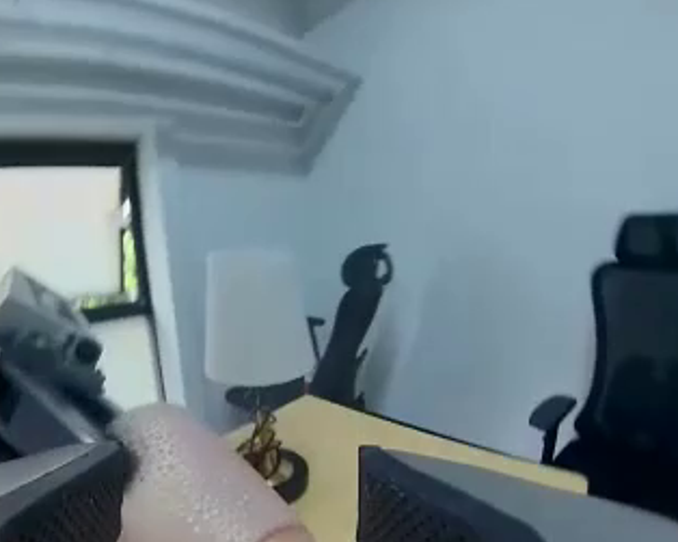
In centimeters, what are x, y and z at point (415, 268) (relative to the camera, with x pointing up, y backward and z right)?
(1.2, -170.5, 38.4)

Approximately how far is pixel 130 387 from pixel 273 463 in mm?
1447

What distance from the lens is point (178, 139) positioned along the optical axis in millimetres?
1405

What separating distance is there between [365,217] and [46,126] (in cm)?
165.3

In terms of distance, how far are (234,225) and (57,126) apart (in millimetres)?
990

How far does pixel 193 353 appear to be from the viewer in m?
1.399

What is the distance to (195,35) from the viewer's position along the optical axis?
1.127m

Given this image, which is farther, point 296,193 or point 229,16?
point 296,193

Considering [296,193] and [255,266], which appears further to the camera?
[296,193]

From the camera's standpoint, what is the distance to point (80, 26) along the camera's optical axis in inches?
30.54

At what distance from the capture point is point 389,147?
1713mm

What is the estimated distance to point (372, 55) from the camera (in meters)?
1.678

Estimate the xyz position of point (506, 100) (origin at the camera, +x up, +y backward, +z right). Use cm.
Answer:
(70.7, -134.1, 74.2)

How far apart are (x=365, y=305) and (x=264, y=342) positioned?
98.9cm

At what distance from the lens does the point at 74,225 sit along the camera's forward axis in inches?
51.69

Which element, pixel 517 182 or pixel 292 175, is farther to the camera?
pixel 292 175

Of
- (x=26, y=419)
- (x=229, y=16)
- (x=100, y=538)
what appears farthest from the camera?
(x=229, y=16)

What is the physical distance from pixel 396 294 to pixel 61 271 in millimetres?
1792

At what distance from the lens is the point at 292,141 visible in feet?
6.637

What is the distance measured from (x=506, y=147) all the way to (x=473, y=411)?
118.0cm

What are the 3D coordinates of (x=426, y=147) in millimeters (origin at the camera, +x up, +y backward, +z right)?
(583, -1596, 436)

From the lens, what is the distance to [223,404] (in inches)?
60.45

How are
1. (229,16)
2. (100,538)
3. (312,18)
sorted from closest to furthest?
(100,538)
(229,16)
(312,18)
